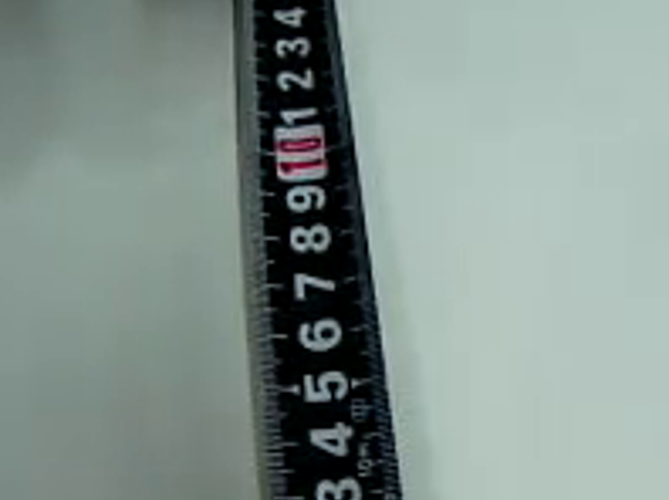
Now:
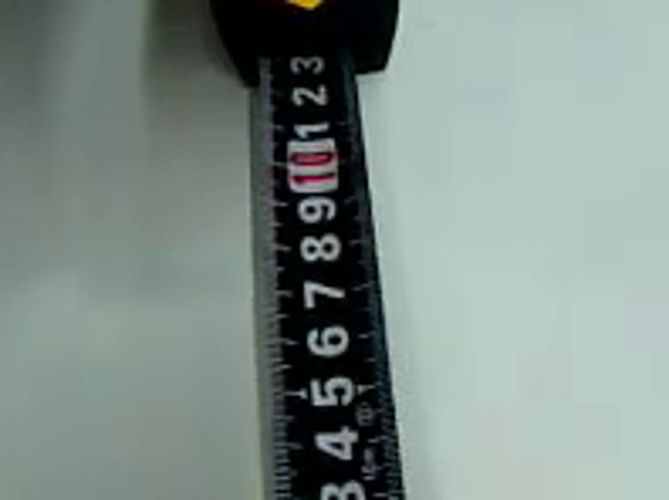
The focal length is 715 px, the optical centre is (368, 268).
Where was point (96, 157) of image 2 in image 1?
[89, 59]
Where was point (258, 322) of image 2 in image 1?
[238, 197]
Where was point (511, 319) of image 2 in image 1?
[478, 190]
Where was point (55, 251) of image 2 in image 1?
[49, 144]
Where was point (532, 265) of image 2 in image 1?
[497, 142]
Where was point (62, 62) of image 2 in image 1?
out of view
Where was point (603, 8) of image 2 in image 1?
out of view
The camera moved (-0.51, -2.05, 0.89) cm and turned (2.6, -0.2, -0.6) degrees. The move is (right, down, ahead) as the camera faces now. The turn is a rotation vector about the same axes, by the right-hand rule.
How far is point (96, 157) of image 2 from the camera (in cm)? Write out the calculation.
Match in image 1: (89, 59)
Lens distortion: too large to triangulate
Depth by eye ≈ 17.0 cm
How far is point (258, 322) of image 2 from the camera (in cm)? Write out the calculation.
Match in image 1: (238, 197)
Lens distortion: small
Without the rotation = (238, 197) rotated by (-2.6, 0.2, 0.6) degrees = (242, 228)
Disparity in y = 228 - 322 = -94 px
Pixels from centre = 228 - 268 = -40 px
Depth = (focal length * move down - pixels from centre * move ahead) / disparity = (715 * (-2.05) - (-40) * 0.89) / (-94) = (-1465.75 - (-35.6)) / (-94) = -1430.15 / (-94) = 15.2 cm
